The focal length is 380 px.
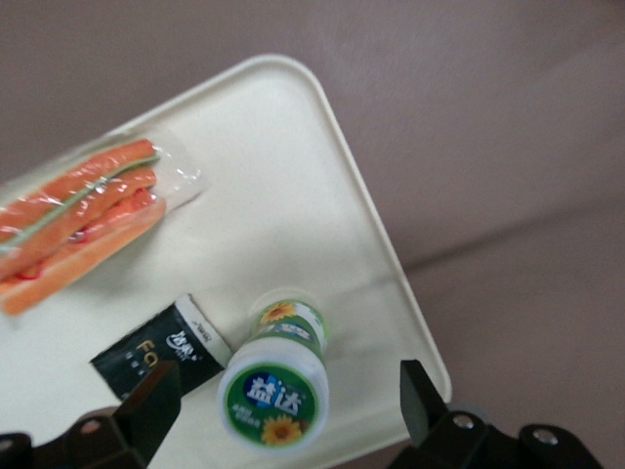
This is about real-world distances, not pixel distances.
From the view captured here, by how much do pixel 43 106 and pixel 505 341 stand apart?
34.7cm

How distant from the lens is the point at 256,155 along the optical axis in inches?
9.53

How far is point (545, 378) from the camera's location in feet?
0.85

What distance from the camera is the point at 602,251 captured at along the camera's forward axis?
243 mm

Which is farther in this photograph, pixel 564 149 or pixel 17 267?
pixel 564 149

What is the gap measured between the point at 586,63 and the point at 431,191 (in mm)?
119

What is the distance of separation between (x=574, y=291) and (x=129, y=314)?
1.000ft

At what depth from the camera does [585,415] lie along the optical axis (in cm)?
26.2

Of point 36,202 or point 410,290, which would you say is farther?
point 410,290

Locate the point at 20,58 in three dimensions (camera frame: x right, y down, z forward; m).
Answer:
(-0.192, -0.114, 0.241)

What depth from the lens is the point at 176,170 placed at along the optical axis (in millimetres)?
244

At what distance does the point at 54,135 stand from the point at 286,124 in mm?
156

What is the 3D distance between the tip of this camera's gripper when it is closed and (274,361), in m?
0.02

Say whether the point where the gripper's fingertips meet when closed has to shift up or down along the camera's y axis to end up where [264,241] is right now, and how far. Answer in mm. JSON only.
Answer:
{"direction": "up", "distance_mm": 49}

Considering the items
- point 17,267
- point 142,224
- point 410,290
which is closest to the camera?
point 17,267

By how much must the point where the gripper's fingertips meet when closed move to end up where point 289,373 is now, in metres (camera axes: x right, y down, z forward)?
(-0.003, 0.010, 0.017)

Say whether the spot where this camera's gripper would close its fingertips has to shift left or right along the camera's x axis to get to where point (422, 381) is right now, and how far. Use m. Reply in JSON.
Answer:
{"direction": "right", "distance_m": 0.043}

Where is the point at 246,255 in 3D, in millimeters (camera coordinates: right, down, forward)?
(-47, 14, 253)

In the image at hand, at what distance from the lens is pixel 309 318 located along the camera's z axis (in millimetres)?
238

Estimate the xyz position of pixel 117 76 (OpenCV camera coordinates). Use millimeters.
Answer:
(-128, -102, 240)

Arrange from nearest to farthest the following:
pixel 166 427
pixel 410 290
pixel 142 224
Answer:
1. pixel 166 427
2. pixel 142 224
3. pixel 410 290

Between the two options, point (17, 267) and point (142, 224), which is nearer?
point (17, 267)

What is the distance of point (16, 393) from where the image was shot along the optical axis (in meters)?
0.28

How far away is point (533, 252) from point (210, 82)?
0.23 metres

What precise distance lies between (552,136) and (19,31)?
344mm

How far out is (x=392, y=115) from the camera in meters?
0.24

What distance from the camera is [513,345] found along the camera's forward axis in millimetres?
256
